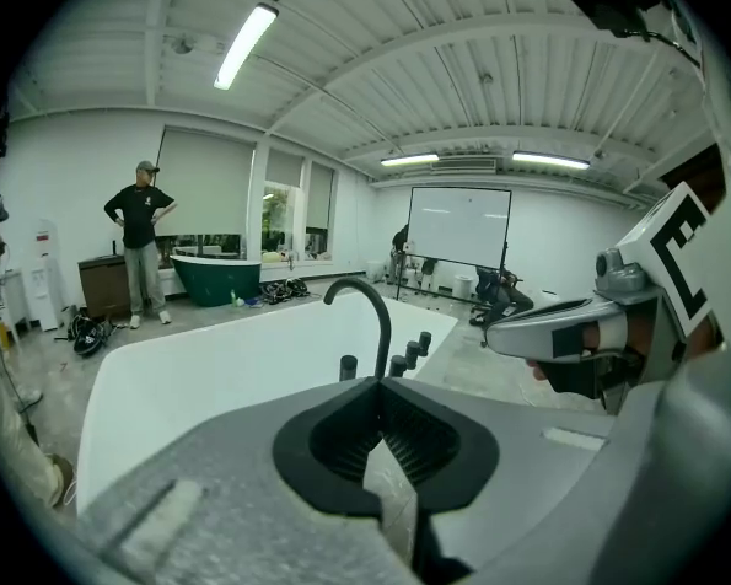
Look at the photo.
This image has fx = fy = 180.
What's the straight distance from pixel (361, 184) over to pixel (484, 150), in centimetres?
Just about 284.6 cm.
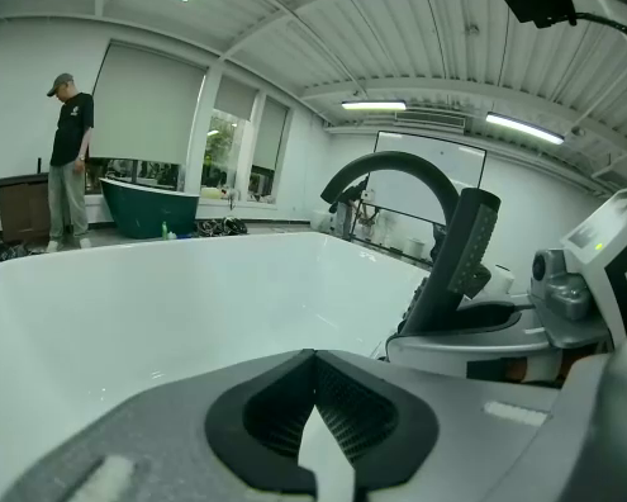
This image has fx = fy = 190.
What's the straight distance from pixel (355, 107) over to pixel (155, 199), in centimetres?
Just about 326.3 cm.
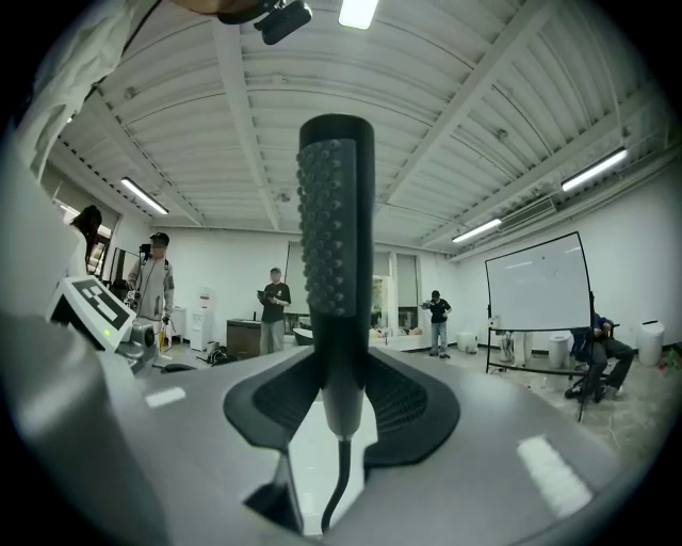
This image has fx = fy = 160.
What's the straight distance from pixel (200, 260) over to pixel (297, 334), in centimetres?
Just about 271.0 cm.
